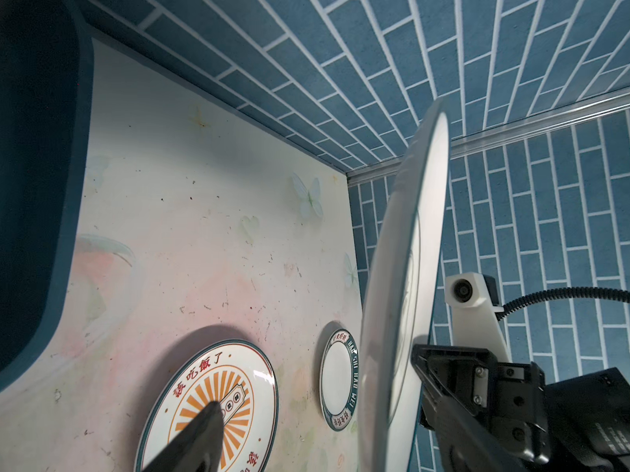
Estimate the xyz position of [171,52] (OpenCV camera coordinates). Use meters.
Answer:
(-0.161, -0.192, 0.324)

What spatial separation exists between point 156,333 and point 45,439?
96 mm

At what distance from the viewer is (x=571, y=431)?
186 mm

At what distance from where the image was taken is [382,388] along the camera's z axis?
0.273ft

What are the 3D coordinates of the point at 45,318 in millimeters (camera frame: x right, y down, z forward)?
(-146, 42, 149)

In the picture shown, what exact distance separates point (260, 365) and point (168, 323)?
134mm

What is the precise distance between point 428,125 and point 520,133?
678 mm

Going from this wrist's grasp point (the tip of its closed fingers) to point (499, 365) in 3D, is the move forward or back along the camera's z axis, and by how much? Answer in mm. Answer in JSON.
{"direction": "forward", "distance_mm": 102}

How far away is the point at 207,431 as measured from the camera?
0.251 feet

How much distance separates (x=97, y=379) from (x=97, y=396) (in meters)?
0.013

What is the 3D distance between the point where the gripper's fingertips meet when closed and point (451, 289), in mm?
196

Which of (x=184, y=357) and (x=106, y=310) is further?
(x=184, y=357)

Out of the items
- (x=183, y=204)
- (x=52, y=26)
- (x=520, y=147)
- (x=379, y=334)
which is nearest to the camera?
(x=379, y=334)

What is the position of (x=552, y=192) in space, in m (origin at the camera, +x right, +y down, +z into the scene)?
(0.532, -0.090, 0.569)

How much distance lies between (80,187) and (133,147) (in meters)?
0.120

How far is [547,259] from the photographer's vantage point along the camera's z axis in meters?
0.566

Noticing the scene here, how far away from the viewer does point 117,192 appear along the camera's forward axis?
25.9 centimetres

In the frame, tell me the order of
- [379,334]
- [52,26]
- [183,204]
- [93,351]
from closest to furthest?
[379,334]
[52,26]
[93,351]
[183,204]

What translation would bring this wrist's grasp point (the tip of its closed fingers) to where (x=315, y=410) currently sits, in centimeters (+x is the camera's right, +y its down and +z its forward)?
(-0.3, 24.4, 37.7)

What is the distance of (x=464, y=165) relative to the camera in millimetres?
666

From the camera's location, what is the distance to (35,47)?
19.4 cm

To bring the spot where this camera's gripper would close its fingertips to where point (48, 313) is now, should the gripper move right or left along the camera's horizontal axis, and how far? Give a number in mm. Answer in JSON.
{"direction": "left", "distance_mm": 150}

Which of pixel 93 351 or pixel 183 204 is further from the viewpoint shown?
pixel 183 204

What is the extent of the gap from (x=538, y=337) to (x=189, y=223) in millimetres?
742

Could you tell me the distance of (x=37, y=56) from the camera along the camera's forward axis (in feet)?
0.635

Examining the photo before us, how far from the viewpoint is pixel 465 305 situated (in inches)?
8.89

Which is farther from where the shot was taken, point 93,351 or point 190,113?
point 190,113
